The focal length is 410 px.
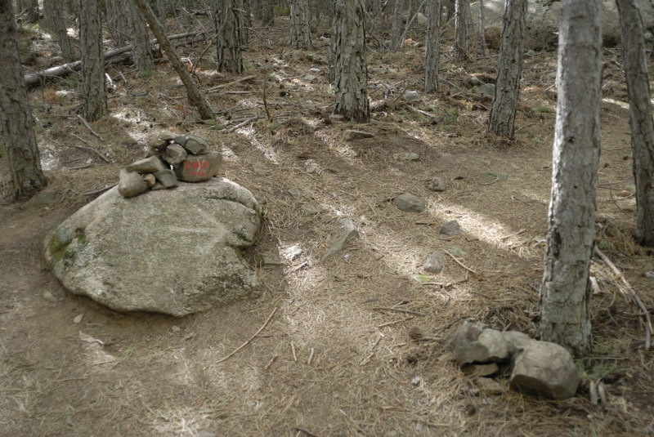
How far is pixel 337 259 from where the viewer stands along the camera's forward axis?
453 centimetres

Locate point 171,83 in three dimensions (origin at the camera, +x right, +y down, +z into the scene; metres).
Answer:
(-3.72, -3.22, 9.71)

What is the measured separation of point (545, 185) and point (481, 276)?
2.68 m

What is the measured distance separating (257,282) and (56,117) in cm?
641

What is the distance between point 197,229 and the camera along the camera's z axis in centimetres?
435

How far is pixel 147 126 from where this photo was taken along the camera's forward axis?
24.2ft

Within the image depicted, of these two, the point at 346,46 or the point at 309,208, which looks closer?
the point at 309,208

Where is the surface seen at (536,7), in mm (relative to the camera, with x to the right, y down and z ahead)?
(7617, -7662, 14766)

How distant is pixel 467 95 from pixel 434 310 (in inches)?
302

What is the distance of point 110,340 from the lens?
3.60 m

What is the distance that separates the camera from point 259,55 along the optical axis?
515 inches

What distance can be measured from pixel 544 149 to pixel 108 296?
735 cm

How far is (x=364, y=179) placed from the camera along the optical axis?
19.8 ft

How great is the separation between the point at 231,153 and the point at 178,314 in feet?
10.6

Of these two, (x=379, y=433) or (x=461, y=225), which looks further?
(x=461, y=225)

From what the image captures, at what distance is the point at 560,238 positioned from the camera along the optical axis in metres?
2.75

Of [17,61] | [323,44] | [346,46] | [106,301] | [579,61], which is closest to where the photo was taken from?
[579,61]

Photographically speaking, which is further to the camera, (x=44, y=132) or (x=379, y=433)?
(x=44, y=132)

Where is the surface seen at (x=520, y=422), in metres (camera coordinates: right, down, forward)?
(1.26, 1.33, 2.64)

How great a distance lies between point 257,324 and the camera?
3809mm

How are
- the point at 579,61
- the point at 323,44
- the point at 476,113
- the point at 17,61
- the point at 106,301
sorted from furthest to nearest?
the point at 323,44
the point at 476,113
the point at 17,61
the point at 106,301
the point at 579,61

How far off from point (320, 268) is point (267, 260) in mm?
605

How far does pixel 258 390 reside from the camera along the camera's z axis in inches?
124
